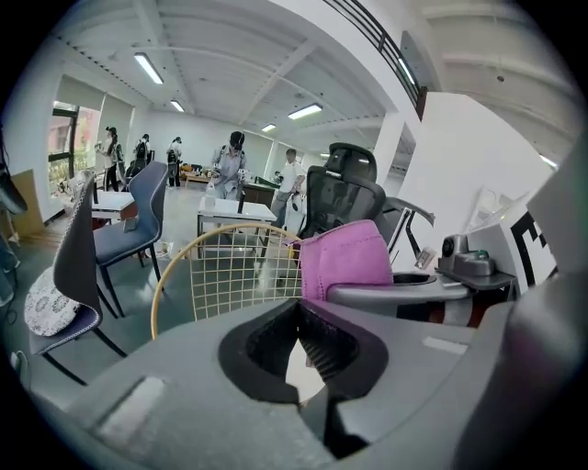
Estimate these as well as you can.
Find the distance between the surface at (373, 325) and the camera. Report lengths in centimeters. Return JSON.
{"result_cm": 6.1}
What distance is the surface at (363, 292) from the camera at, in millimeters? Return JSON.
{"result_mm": 89}
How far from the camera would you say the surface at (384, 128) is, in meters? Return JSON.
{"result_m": 1.577}
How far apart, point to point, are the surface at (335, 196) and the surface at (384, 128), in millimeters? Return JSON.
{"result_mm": 1971}
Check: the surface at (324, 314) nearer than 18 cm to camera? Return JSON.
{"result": true}
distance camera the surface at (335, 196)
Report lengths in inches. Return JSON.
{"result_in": 28.4}
